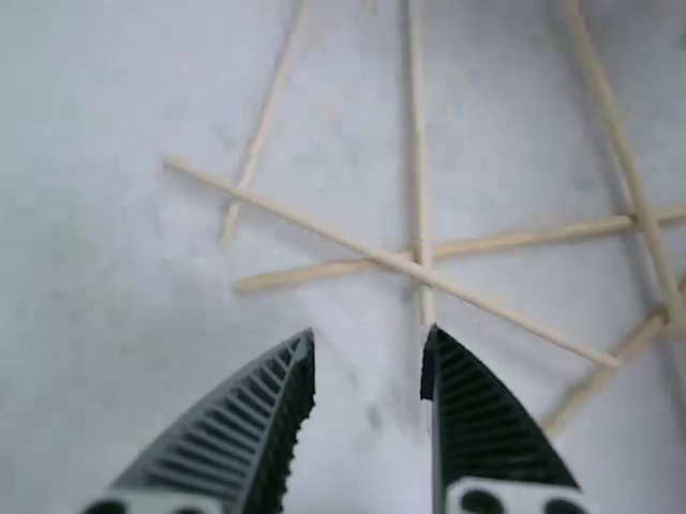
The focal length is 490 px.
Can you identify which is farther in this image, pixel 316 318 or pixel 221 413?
pixel 316 318

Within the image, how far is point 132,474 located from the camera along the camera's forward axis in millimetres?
84

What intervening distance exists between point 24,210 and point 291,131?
4.66 inches

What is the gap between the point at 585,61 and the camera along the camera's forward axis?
0.567 ft

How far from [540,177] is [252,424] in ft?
0.447

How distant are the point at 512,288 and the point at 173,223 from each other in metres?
0.134

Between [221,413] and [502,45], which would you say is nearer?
[221,413]

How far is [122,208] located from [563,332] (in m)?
0.178

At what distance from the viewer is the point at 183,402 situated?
20.0cm

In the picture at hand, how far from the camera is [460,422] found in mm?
96

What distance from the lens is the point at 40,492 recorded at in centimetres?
21.2

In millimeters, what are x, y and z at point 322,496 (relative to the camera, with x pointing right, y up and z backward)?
(-4, -99, -198)

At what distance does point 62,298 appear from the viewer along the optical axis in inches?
8.05

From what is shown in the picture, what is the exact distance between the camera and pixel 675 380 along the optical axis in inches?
7.03

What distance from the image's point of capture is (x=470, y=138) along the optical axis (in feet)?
0.590

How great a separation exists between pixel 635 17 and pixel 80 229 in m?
0.224

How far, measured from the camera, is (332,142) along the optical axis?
18.6 cm

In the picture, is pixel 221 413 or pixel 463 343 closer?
pixel 221 413

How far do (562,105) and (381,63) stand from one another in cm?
6.7

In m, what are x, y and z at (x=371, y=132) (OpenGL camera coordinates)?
(0.015, 0.045, -0.184)

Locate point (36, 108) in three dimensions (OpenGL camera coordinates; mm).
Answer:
(-122, 59, -203)
